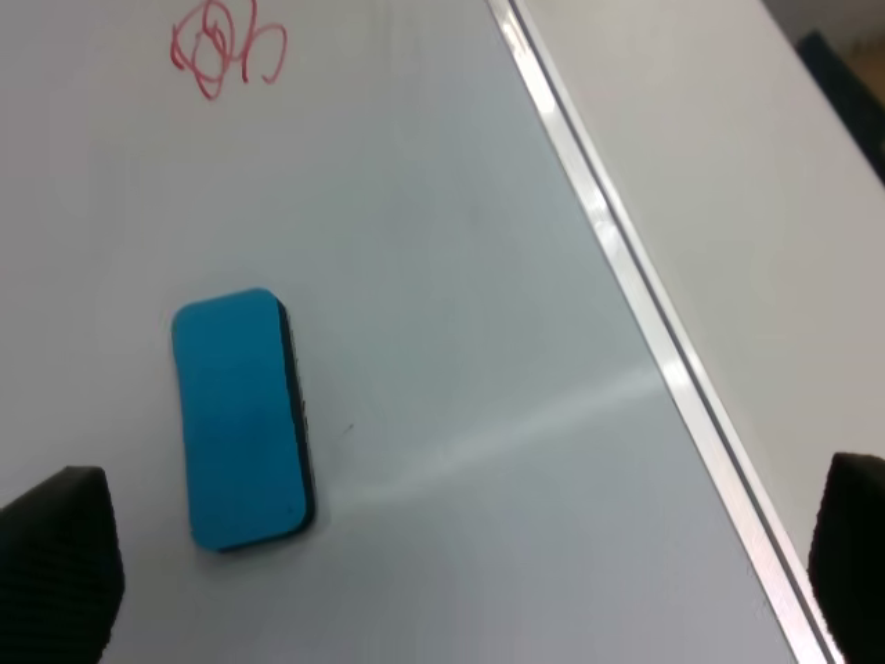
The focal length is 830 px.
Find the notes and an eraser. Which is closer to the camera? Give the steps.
Notes: pixel (228, 46), depth ≈ 50.7 cm
Eraser: pixel (242, 417), depth ≈ 39.0 cm
Depths: 39.0 < 50.7
Closer: eraser
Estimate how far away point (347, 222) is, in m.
0.441
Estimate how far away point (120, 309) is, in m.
0.447
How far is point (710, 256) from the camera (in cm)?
39.5
